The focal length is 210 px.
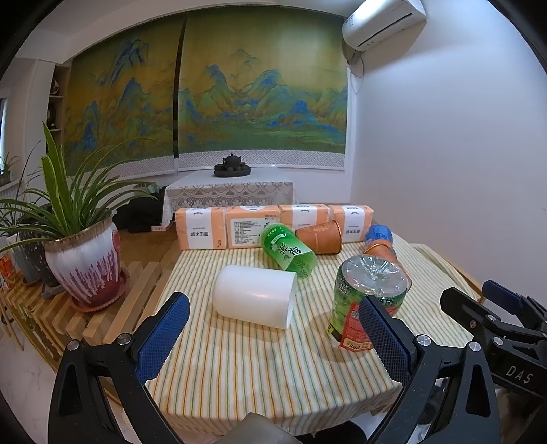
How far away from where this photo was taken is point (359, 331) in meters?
0.201

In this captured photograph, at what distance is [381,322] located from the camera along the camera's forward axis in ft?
0.259

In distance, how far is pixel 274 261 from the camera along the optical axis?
0.412 metres

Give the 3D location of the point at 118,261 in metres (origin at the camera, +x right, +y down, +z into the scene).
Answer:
(-0.279, 0.053, 0.298)

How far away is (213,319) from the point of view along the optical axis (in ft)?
0.876

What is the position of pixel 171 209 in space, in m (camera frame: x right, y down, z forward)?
(-0.582, -0.131, 1.084)

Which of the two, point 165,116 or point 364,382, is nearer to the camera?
point 364,382

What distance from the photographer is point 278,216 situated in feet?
1.448

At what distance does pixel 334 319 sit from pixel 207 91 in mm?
1845

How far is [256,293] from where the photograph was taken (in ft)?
0.760

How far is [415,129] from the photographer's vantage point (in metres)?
0.952

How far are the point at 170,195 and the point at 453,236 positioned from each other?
151.8 cm

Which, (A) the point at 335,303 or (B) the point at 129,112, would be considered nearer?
(A) the point at 335,303

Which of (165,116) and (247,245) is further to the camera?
(165,116)

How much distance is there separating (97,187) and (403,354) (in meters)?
0.413

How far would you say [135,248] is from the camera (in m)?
1.045

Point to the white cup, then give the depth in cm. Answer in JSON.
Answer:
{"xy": [255, 295], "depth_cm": 23.1}

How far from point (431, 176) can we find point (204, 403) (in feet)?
4.248

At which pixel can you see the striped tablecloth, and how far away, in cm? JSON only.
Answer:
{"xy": [260, 369], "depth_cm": 19.9}
